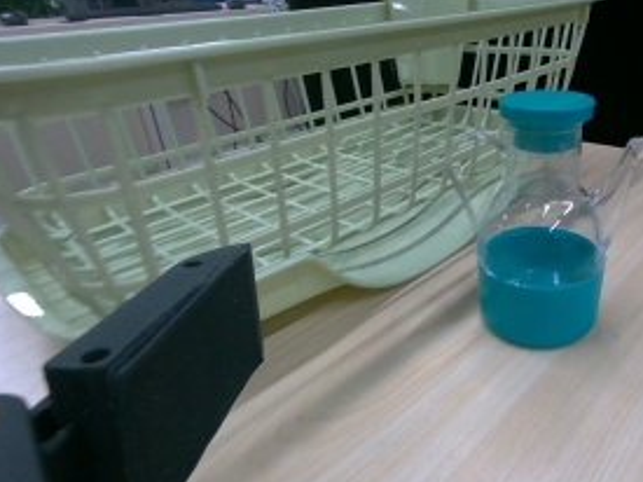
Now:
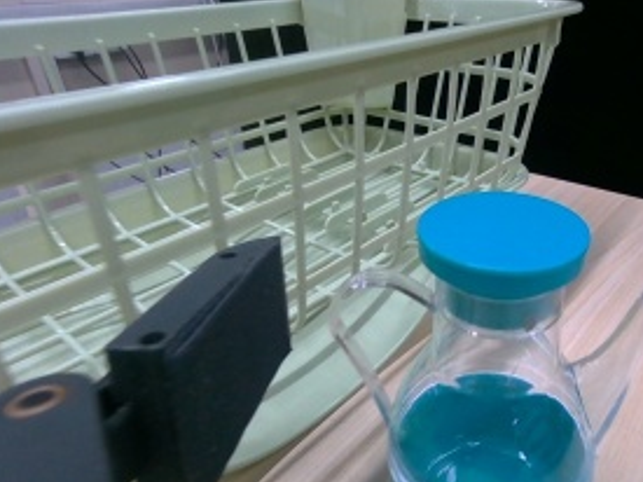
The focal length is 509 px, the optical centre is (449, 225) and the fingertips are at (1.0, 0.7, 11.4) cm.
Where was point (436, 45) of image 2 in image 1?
[496, 17]
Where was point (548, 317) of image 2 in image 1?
[572, 148]
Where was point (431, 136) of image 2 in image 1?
[494, 84]
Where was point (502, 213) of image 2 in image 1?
[546, 96]
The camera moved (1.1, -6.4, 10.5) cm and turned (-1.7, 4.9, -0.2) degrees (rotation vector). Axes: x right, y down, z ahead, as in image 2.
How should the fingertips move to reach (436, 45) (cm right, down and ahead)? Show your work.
In image 1: (496, 17)
Lens distortion: small
Corrected for the turn = (496, 17) rotated by (1.7, -4.9, 0.2) degrees = (453, 0)
Disparity in y = 0 − 45 = -45 px
Pixels from centre = 0 − 225 = -225 px
Depth = (focal length × move down − pixels from centre × move ahead) / disparity = (509 × (-6.4) − (-225) × 10.5) / (-45) = (-3257.6 − (-2362.5)) / (-45) = -895.1 / (-45) = 19.9 cm
Right of the camera = (x − centre x) × depth / focal length = (436 − 449) × 19.9 / 509 = -0.5 cm
Down from the camera = (y − centre y) × depth / focal length = (45 − 225) × 19.9 / 509 = -7.0 cm
From the fingertips = (right, down, depth) − fingertips = (-0.5, -7.0, 19.9) − (1.0, 0.7, 11.4) = (-1.5, -7.7, 8.5) cm
Would the fingertips close on that exact spot? no
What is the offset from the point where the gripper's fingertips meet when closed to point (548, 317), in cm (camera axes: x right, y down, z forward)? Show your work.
In image 1: (572, 148)
Lens distortion: small
Corrected for the turn = (572, 148) rotated by (1.7, -4.9, 0.2) degrees = (528, 134)
Disparity in y = 134 − 317 = -183 px
Pixels from centre = 134 − 225 = -91 px
Depth = (focal length × move down − pixels from centre × move ahead) / disparity = (509 × (-6.4) − (-91) × 10.5) / (-183) = (-3257.6 − (-955.5)) / (-183) = -2302.1 / (-183) = 12.6 cm
Right of the camera = (x − centre x) × depth / focal length = (548 − 449) × 12.6 / 509 = 2.5 cm
Down from the camera = (y − centre y) × depth / focal length = (317 − 225) × 12.6 / 509 = 2.3 cm
From the fingertips = (right, down, depth) − fingertips = (2.5, 2.3, 12.6) − (1.0, 0.7, 11.4) = (1.5, 1.6, 1.2) cm
Would the fingertips close on that exact spot? no
